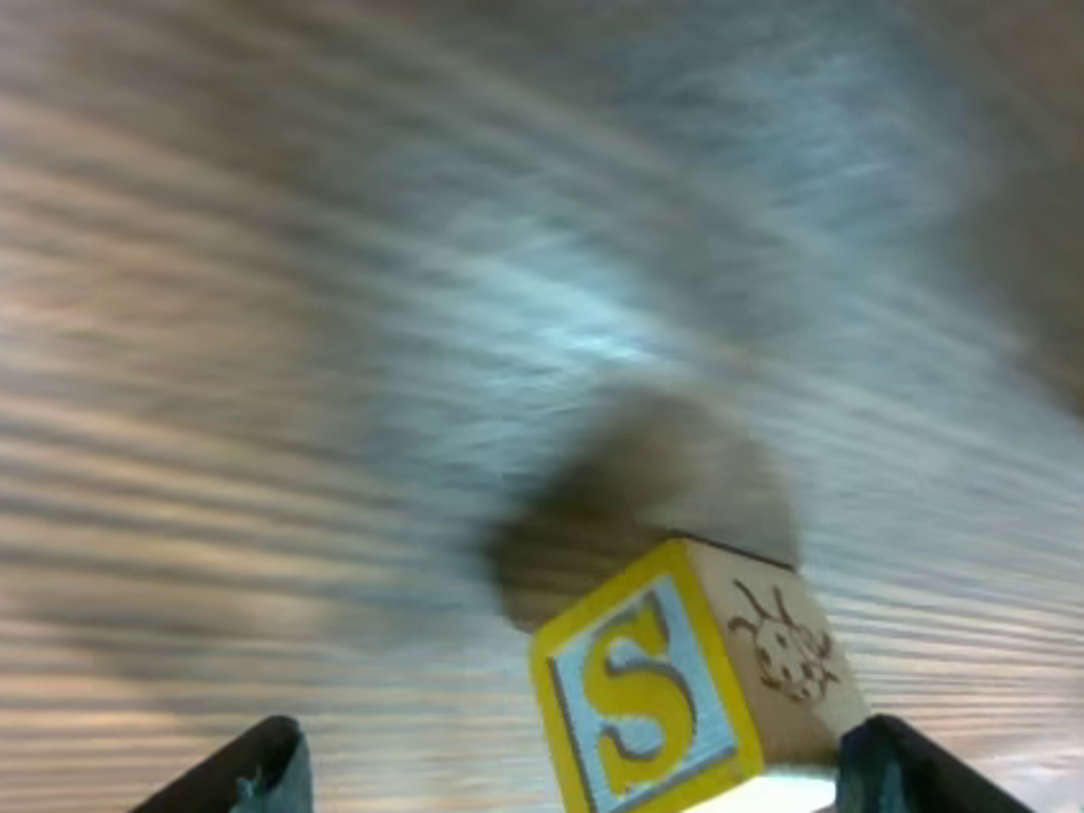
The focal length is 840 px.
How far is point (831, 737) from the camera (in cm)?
9.7
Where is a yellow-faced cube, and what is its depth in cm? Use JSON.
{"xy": [695, 688], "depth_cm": 9.1}
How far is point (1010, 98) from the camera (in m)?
0.06
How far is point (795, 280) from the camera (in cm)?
6.9
